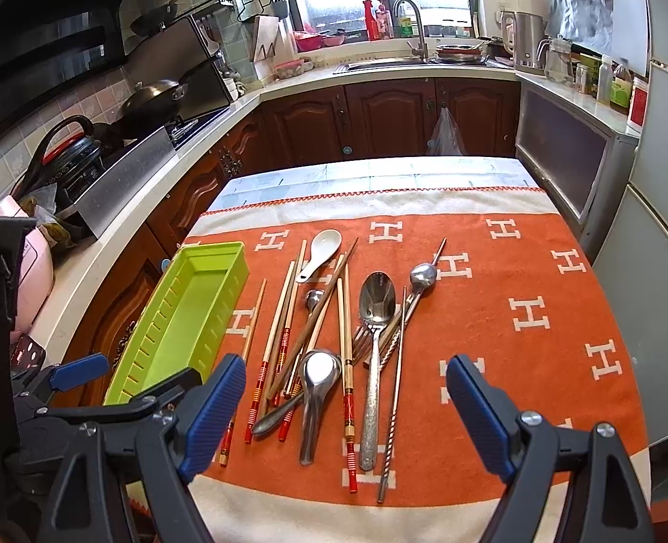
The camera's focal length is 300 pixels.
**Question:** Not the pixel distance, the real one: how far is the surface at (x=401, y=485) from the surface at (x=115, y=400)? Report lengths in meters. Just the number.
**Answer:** 0.325

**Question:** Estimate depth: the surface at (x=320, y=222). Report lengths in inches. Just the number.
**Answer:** 17.9

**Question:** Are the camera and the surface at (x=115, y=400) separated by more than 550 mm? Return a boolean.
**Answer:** false

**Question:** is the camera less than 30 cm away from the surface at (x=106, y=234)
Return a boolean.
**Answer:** false

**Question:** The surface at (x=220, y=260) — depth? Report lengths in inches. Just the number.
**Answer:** 16.1

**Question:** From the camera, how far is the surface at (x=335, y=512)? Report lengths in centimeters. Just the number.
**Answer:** 18.4

